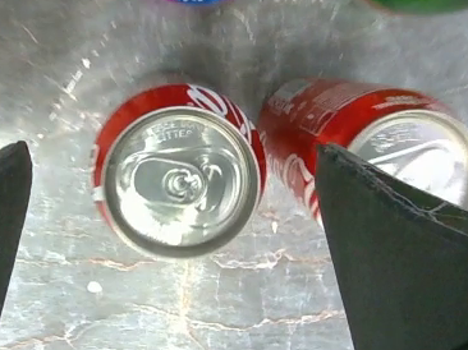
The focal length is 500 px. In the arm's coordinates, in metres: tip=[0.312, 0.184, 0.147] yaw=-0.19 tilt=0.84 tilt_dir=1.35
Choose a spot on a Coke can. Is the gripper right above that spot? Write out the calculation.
Coke can: at (179, 157)
Going straight down, the gripper lands at: (169, 152)
Offset right in the picture ≈ 0.003 m
Offset up in the picture ≈ -0.001 m
Picture right, in the arm's axes = (cos(yaw), sin(yaw)) = (cos(-0.19), sin(-0.19)) = (0.982, -0.189)
Picture up, in the arm's axes = (-sin(yaw), cos(yaw)) = (0.189, 0.982)
Move = offset right × picture right + offset up × picture up = 0.003 × (0.982, -0.189) + (-0.001) × (0.189, 0.982) = (0.003, -0.002) m
Target = tip + move = (0.312, 0.184) + (0.003, -0.002) = (0.315, 0.182) m
Length of the move = √(0.003² + (-0.002)²) = 0.004 m
Lined up (within 0.02 m)? 0.004 < 0.02, so yes
